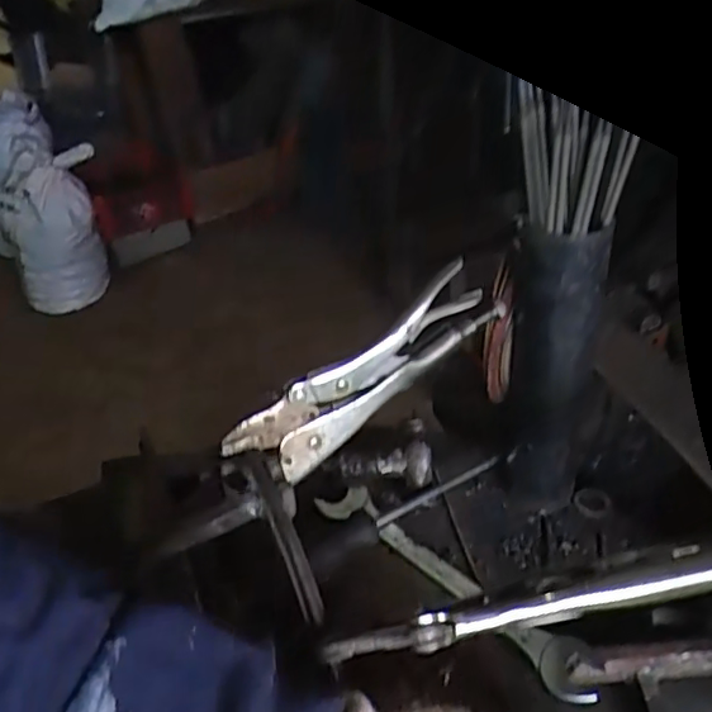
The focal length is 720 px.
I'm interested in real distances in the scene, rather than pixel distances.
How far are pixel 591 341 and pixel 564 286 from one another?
53 mm

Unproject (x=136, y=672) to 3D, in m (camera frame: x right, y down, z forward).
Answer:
(-0.067, 0.096, 0.220)

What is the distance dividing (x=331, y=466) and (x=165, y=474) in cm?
11.5

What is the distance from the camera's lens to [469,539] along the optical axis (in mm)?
517

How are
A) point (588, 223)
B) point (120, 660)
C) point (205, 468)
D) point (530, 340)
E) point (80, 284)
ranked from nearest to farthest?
point (120, 660) → point (588, 223) → point (530, 340) → point (205, 468) → point (80, 284)

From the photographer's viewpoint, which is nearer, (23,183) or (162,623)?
(162,623)

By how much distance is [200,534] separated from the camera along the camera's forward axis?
341mm

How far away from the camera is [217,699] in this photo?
22.3cm

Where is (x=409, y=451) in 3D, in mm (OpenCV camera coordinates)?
(38, 68, 513)

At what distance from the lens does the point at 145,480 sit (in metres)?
0.491

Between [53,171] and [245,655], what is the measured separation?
2083 millimetres

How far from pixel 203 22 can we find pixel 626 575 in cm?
247.7

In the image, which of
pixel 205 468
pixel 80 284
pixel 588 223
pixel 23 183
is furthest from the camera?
pixel 80 284

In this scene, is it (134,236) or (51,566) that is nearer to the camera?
(51,566)

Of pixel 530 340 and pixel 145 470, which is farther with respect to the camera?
pixel 145 470

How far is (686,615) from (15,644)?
1.213ft

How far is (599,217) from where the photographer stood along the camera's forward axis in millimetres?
401

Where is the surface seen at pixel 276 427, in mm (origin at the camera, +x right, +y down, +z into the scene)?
(-42, 38, 384)

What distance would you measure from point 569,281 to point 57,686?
321 millimetres

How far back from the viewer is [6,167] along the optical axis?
93.47 inches

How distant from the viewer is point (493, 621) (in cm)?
27.6

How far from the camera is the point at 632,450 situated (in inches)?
22.80

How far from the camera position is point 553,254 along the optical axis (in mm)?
409
